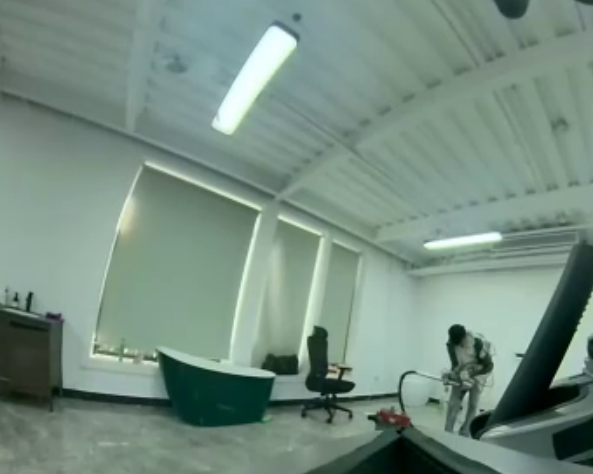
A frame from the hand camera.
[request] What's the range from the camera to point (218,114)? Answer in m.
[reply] 2.54 meters
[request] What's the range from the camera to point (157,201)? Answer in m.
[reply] 3.73 meters
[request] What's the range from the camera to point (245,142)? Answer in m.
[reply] 3.51 meters
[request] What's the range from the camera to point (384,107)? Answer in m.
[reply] 2.41 meters
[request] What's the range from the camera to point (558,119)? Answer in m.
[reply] 1.57 meters
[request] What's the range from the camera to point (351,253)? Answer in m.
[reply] 5.05 meters
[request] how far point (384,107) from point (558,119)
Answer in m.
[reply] 1.64 meters
